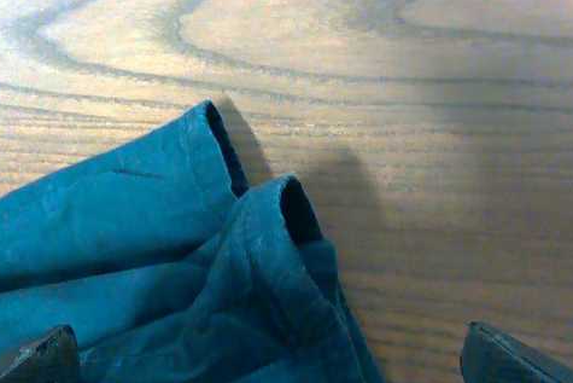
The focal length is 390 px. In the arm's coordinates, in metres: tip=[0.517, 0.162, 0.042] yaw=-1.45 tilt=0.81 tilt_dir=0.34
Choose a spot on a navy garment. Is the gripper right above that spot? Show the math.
Navy garment: pixel (134, 250)
Spot straight below the gripper: (293, 359)
Offset right in the picture ~ -0.067 m
Offset up in the picture ~ 0.042 m
Picture right, in the arm's axes = (cos(yaw), sin(yaw)) = (cos(-1.45), sin(-1.45)) = (0.121, -0.993)
Picture up, in the arm's axes = (-sin(yaw), cos(yaw)) = (0.993, 0.121)
Move = offset right * picture right + offset up * picture up = -0.067 * (0.121, -0.993) + 0.042 * (0.993, 0.121) = (0.034, 0.072) m
New position = tip + move = (0.517, 0.162) + (0.034, 0.072) = (0.551, 0.234) m
Length of the move = sqrt(0.034**2 + 0.072**2) = 0.080 m
Lined up (within 0.02 m)? 0.080 >= 0.02, so no
